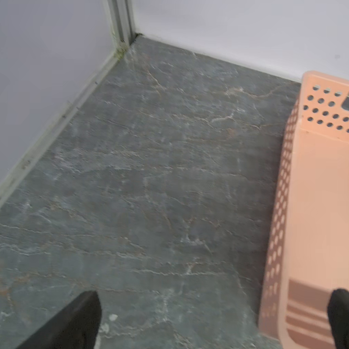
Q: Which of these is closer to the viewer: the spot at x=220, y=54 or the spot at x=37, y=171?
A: The spot at x=37, y=171
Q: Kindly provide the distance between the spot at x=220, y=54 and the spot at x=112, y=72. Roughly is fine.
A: ~0.20 m
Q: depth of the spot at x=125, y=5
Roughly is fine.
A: ~0.44 m
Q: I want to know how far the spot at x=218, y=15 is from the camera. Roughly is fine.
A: ~0.40 m
